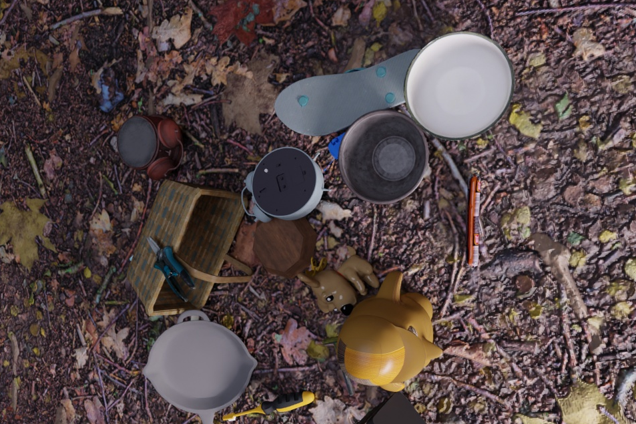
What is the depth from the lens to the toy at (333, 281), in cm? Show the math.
Opposite edges: (316, 304), (372, 265)
True span across the line of sight ≈ 11.3 cm
Span in the image = √((372 - 316)² + (304 - 265)²) = 68 px
Focal length ≈ 610 px
Depth = focal length × true span / span in the image = 610 × 11.3 / 68 = 101.4 cm
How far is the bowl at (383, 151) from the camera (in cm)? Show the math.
Opposite edges: (383, 110), (383, 204)
True span across the line of sight ≈ 15.0 cm
Span in the image = 204 - 110 = 94 px
Depth = focal length × true span / span in the image = 610 × 15.0 / 94 = 97.3 cm
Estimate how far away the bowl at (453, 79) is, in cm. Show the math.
Opposite edges: (404, 84), (514, 84)
True span across the line of sight ≈ 16.3 cm
Span in the image = 514 - 404 = 110 px
Depth = focal length × true span / span in the image = 610 × 16.3 / 110 = 90.4 cm
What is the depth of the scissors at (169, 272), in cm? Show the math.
Opposite edges: (147, 238), (187, 300)
True span across the line of sight ≈ 12.3 cm
Span in the image = √((187 - 147)² + (300 - 238)²) = 74 px
Depth = focal length × true span / span in the image = 610 × 12.3 / 74 = 101.4 cm
